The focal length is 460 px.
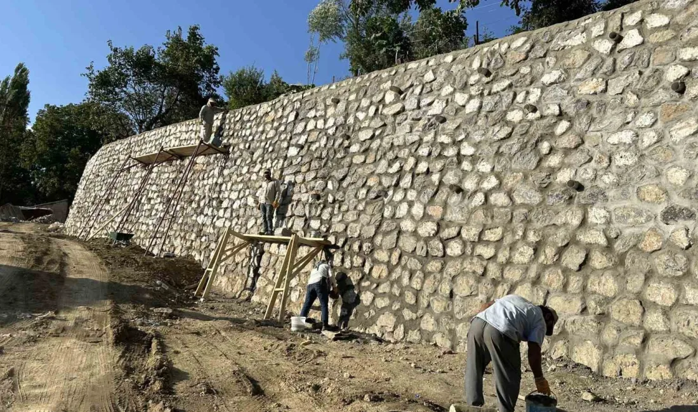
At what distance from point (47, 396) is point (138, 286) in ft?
15.2

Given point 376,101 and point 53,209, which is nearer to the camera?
point 376,101

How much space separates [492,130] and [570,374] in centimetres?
295

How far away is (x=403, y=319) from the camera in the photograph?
5883 mm

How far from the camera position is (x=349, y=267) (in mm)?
6863

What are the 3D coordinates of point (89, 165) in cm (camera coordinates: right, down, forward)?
(-1135, -179, 2006)

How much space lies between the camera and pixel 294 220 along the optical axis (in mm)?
8172

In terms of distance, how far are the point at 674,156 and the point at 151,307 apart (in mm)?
6710

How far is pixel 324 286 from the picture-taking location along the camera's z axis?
6.68 meters

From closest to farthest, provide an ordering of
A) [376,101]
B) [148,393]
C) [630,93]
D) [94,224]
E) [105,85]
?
[148,393] → [630,93] → [376,101] → [94,224] → [105,85]

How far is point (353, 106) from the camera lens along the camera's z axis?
310 inches

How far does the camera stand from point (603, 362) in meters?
4.12

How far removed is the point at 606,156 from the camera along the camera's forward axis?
15.4 feet

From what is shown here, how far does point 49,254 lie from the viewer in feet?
31.4

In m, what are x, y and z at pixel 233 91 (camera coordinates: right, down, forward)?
(-5.93, -5.86, 23.45)

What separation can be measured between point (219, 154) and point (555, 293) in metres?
8.72

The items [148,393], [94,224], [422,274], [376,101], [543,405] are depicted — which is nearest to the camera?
[543,405]

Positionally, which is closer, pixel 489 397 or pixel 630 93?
pixel 489 397

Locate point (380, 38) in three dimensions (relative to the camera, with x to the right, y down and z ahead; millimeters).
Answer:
(1362, -7279, 19875)

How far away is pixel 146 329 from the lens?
547 centimetres

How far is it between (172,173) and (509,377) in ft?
39.4

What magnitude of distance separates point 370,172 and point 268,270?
9.21ft

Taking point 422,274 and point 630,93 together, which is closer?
point 630,93
